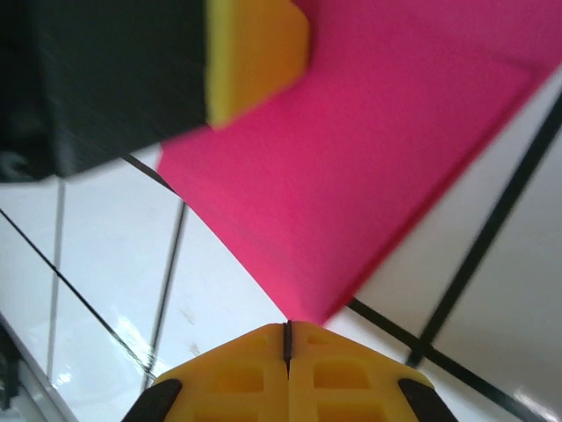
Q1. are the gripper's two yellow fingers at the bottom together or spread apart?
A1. they're together, with their tips meeting in the middle.

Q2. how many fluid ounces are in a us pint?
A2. 16 us fluid ounces

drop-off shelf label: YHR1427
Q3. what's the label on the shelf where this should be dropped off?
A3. it should go to the shelf labelled YHR1427.

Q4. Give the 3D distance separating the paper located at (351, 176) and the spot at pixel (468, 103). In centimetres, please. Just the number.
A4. 3.4

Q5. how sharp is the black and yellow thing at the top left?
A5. pretty blurry

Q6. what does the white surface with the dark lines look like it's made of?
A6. glossy tiles

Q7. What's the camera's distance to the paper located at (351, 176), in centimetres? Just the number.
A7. 10.0

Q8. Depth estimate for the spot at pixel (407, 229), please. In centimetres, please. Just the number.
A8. 9.3

